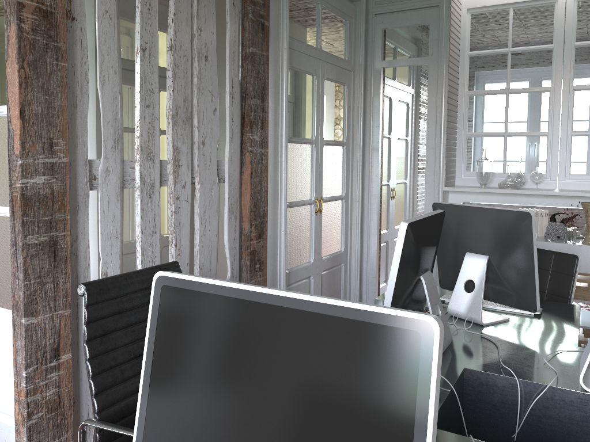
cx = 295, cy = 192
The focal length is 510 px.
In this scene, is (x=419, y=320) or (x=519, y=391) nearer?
(x=419, y=320)

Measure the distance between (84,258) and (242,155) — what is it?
1092mm

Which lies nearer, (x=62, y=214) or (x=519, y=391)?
(x=519, y=391)

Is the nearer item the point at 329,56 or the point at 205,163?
the point at 205,163

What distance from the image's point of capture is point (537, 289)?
2.02m

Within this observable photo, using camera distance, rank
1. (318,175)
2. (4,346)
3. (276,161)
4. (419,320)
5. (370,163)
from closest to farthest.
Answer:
1. (419,320)
2. (4,346)
3. (276,161)
4. (318,175)
5. (370,163)

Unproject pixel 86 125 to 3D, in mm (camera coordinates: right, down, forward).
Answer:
(-774, -250, 1895)

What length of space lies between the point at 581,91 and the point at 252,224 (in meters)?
2.61

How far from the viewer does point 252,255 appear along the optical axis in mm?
2805

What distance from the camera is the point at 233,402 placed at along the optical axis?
29.8 inches

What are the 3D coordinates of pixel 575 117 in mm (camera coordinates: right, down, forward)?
(2026, -541, 3687)

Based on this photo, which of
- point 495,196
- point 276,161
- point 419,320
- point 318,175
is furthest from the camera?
point 495,196

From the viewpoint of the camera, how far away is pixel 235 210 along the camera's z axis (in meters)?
2.72

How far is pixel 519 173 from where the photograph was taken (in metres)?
3.74

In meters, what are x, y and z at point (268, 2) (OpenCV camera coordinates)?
(-0.15, -1.05, 2.83)

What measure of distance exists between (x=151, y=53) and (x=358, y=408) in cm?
186

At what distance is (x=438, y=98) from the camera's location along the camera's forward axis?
3791 mm

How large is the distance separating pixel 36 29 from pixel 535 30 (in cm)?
344

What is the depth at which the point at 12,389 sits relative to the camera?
2230mm

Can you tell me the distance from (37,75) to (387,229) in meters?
3.68

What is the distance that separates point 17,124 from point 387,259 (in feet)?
12.4

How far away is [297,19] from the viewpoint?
10.6 feet

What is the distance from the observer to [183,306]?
2.71 ft
